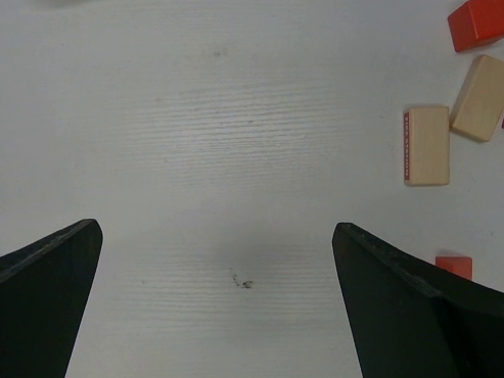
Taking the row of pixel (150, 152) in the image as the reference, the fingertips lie below it.
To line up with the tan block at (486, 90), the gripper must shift right.
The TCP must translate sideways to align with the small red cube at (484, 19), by 7.2 inches to the right.
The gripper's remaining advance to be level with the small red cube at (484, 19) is 7.4 inches.
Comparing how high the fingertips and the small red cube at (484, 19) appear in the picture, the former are lower.
